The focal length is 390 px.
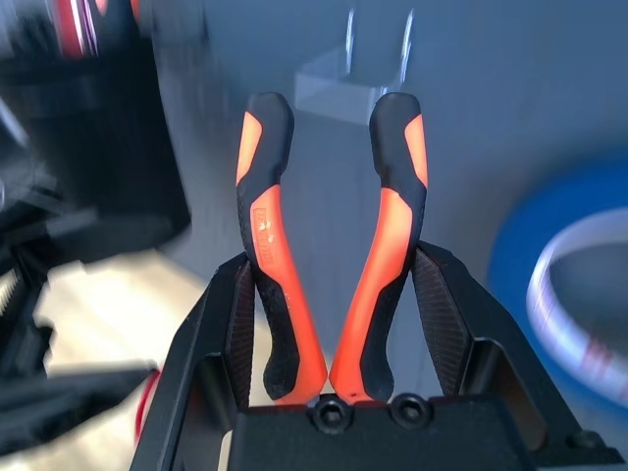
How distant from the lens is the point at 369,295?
0.12 meters

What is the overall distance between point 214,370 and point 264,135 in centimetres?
7.5

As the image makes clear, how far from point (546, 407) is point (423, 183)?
0.245 ft

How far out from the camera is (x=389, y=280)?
0.12 meters

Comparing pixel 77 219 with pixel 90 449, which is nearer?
pixel 77 219

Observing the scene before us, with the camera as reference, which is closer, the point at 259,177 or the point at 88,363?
the point at 259,177

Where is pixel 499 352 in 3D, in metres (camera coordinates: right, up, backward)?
(0.043, -0.026, -0.086)

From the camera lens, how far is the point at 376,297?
11.8 centimetres

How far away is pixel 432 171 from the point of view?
0.21 metres

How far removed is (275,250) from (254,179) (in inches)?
0.96

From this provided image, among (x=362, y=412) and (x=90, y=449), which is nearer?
(x=362, y=412)

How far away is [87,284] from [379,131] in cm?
51.5

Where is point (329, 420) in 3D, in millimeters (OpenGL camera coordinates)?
(4, -34, -70)

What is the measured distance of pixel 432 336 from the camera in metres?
0.11

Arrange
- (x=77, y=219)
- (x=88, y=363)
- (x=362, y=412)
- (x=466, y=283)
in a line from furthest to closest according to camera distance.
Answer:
(x=88, y=363), (x=77, y=219), (x=466, y=283), (x=362, y=412)

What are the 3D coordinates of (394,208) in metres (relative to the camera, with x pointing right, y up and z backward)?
(0.028, 0.009, -0.126)

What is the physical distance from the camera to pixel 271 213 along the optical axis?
0.12 meters

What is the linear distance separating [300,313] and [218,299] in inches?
1.03

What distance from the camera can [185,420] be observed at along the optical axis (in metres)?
0.08

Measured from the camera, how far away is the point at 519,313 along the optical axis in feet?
0.66

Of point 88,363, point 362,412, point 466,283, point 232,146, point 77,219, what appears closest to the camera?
point 362,412

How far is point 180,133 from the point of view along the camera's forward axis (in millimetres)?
333

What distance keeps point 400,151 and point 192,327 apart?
8.5cm
